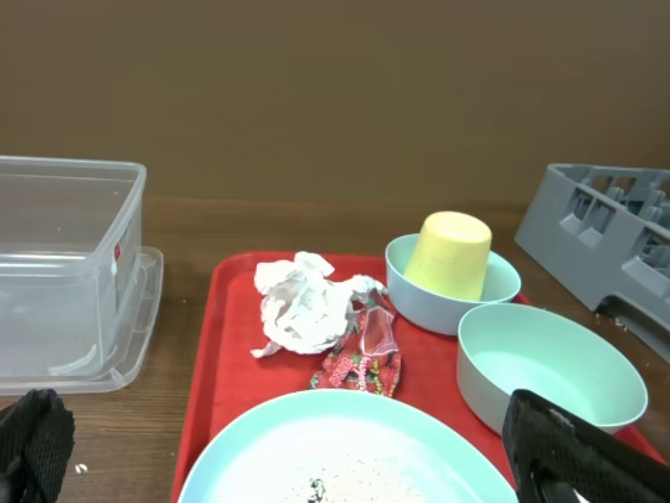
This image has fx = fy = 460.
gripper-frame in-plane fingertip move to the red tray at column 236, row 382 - Left 38 mm / down 161 mm
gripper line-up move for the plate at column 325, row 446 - Right 24 mm / down 162 mm
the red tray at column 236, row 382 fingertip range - 251 mm
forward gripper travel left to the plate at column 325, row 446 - 131 mm
